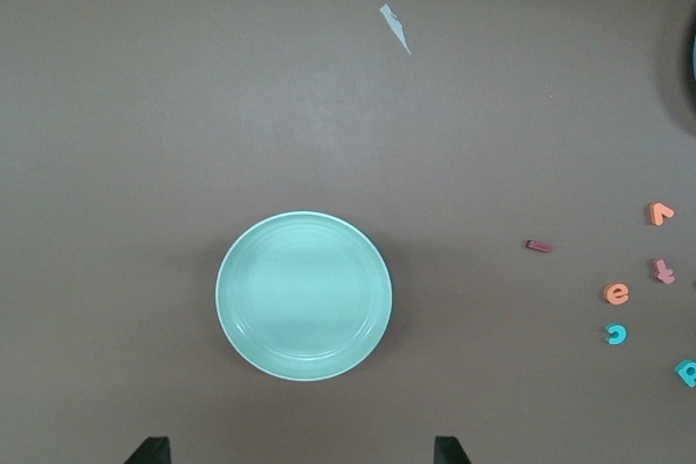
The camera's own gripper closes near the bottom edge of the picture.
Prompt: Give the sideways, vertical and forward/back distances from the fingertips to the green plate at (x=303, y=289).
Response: Move 0.023 m left, 0.018 m up and 0.354 m forward.

